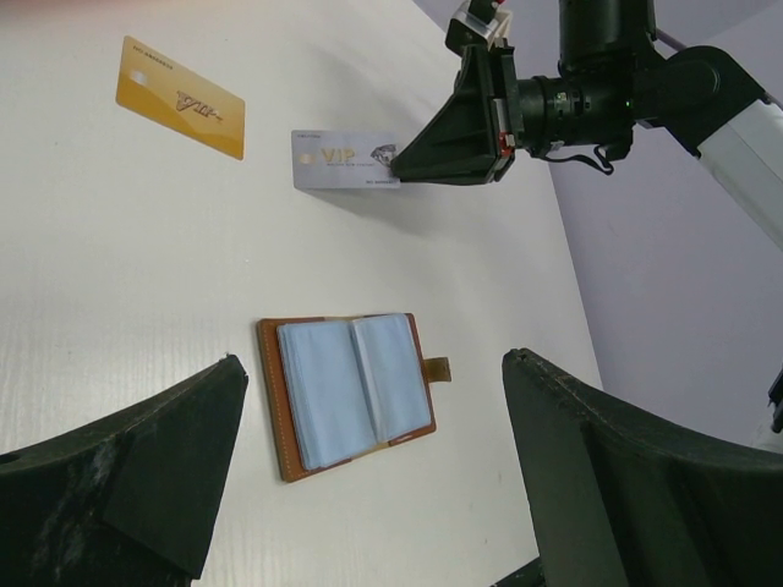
Q: For alignment with the silvery VIP card, is a rightward move of the end effector required? Return JSON.
A: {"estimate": false}
Q: Along the line the hand is pointing, how far ahead of the fingertips does the silvery VIP card lie? Give it in metres. No need to be exact. Return JSON.
A: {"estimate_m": 0.27}
